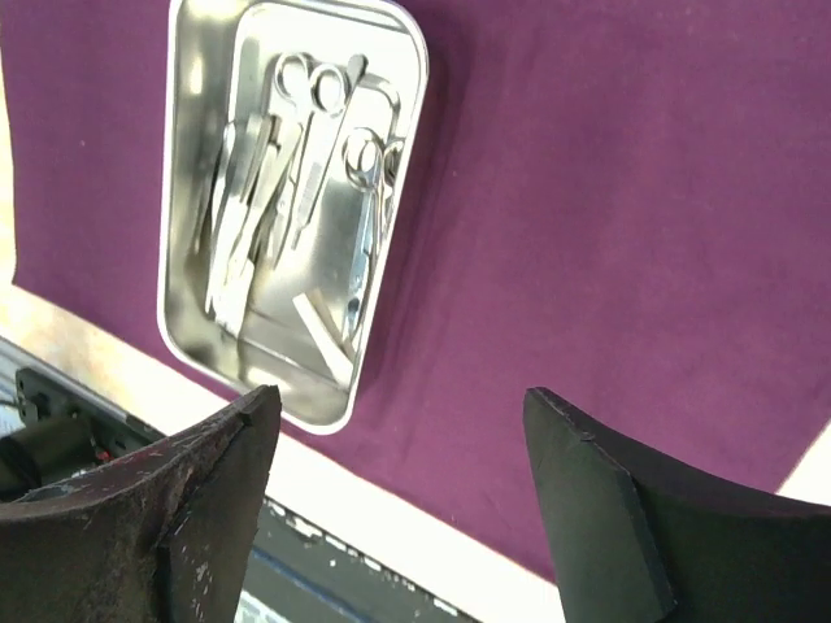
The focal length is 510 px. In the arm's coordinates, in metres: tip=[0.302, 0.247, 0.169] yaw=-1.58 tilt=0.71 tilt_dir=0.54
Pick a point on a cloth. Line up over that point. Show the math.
Cloth: at (618, 239)
Where the gripper would land: (518, 283)
Offset right in the image ≈ 0.049 m
Offset up in the image ≈ 0.028 m
Image right, in the arm's axes = (cos(yaw), sin(yaw)) = (cos(-1.58), sin(-1.58)) = (-0.009, -1.000)
Image up, in the arm's axes = (-sin(yaw), cos(yaw)) = (1.000, -0.009)
Move = offset right × image right + offset up × image up = 0.049 × (-0.009, -1.000) + 0.028 × (1.000, -0.009) = (0.028, -0.049) m
Goal = tip + move = (0.302, 0.247) + (0.028, -0.049) = (0.330, 0.198) m
Distance to move = √(0.028² + (-0.049)²) = 0.056 m
Already lined up (within 0.02 m)? 0.056 ≥ 0.02, so no
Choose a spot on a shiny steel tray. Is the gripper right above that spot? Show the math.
Shiny steel tray: at (223, 48)
Where the gripper would land: (518, 283)
Offset right in the image ≈ -0.184 m
Offset up in the image ≈ 0.130 m
Image right, in the arm's axes = (cos(yaw), sin(yaw)) = (cos(-1.58), sin(-1.58)) = (-0.009, -1.000)
Image up, in the arm's axes = (-sin(yaw), cos(yaw)) = (1.000, -0.009)
Move = offset right × image right + offset up × image up = -0.184 × (-0.009, -1.000) + 0.130 × (1.000, -0.009) = (0.132, 0.183) m
Goal = tip + move = (0.302, 0.247) + (0.132, 0.183) = (0.434, 0.430) m
Distance to move = √(0.132² + 0.183²) = 0.226 m
Lined up (within 0.02 m)? 0.226 ≥ 0.02, so no
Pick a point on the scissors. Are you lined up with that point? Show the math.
Scissors: at (318, 90)
Where the gripper would land: (518, 283)
Offset right in the image ≈ -0.124 m
Offset up in the image ≈ 0.105 m
Image right, in the arm's axes = (cos(yaw), sin(yaw)) = (cos(-1.58), sin(-1.58)) = (-0.009, -1.000)
Image up, in the arm's axes = (-sin(yaw), cos(yaw)) = (1.000, -0.009)
Move = offset right × image right + offset up × image up = -0.124 × (-0.009, -1.000) + 0.105 × (1.000, -0.009) = (0.106, 0.123) m
Goal = tip + move = (0.302, 0.247) + (0.106, 0.123) = (0.408, 0.370) m
Distance to move = √(0.106² + 0.123²) = 0.162 m
Lined up (within 0.02 m)? 0.162 ≥ 0.02, so no
